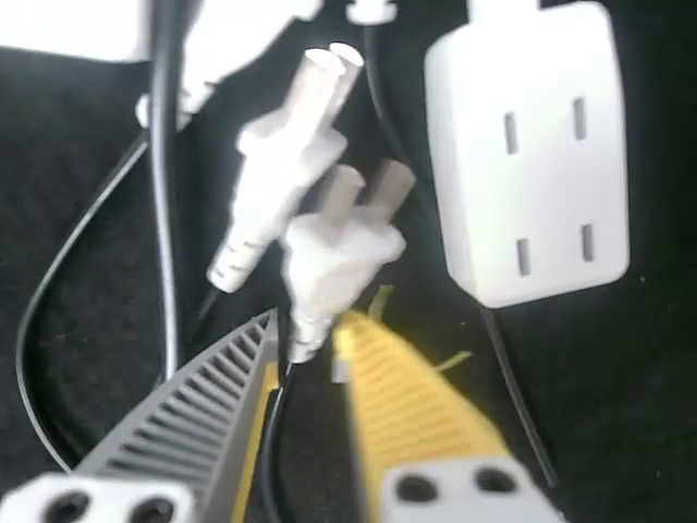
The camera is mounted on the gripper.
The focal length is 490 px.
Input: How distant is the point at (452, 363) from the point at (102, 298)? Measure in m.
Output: 0.082
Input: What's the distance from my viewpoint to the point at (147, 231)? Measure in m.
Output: 0.107
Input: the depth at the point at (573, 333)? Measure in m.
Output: 0.114
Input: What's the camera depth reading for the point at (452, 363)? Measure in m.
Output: 0.118
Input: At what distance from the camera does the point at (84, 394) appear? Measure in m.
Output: 0.124
